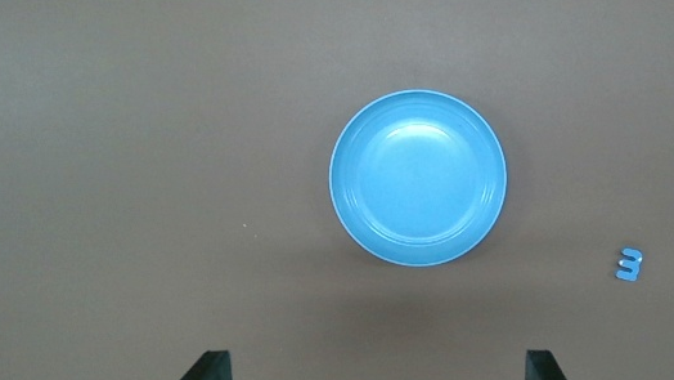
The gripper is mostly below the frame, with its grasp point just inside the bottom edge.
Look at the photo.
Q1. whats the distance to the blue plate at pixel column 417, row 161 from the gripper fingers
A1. approx. 414 mm

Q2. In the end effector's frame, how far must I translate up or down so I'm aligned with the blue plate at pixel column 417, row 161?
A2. up: 39 mm

